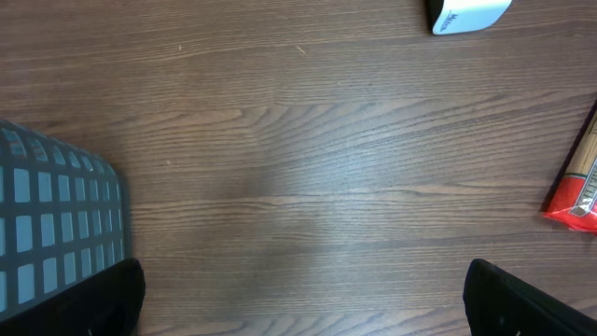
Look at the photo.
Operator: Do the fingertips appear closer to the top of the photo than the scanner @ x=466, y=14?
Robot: No
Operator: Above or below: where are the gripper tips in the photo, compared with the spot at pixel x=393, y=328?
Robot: Above
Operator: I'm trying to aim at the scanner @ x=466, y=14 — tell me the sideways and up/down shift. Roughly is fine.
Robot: Right: 215 millimetres, up: 81 millimetres
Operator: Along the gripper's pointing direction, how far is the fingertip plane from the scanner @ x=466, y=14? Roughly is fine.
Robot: About 365 millimetres
